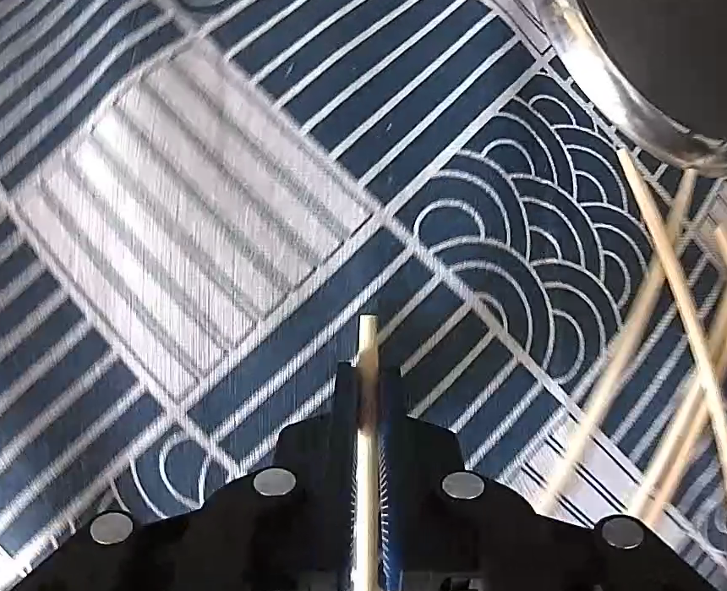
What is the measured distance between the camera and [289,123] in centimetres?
12.9

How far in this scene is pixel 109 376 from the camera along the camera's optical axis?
0.388 feet

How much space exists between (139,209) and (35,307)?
39mm

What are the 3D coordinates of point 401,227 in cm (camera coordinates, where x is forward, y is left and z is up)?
(13.1, -1.0, 1.7)

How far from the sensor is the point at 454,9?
13.8 cm

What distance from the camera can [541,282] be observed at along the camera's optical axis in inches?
5.33

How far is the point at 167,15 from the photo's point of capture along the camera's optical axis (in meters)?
0.13

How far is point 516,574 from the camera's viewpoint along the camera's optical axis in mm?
59

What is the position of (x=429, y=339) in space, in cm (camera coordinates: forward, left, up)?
(13.0, -1.7, -1.1)

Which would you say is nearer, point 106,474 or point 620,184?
point 106,474

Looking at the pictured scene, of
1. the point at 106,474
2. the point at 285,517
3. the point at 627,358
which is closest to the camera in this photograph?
the point at 285,517

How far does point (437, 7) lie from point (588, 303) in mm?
97

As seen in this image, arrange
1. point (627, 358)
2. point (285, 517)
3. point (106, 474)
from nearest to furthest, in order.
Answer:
point (285, 517) → point (106, 474) → point (627, 358)

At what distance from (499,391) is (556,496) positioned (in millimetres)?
37

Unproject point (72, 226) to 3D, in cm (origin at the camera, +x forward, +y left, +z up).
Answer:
(11.9, 7.5, 1.7)

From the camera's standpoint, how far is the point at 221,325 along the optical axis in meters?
0.12

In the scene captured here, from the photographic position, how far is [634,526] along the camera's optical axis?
0.212 feet

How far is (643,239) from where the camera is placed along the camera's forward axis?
141 mm

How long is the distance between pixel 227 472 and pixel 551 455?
8.5 cm

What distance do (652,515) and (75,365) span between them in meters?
0.17

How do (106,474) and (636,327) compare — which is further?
(636,327)
